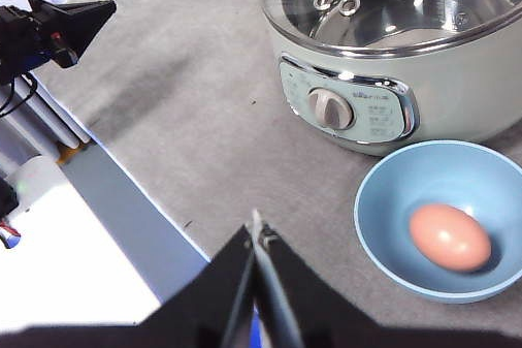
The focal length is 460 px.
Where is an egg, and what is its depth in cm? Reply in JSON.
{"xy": [447, 234], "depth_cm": 32.9}
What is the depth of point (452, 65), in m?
0.312
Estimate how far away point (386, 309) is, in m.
0.344
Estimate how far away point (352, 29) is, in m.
0.469
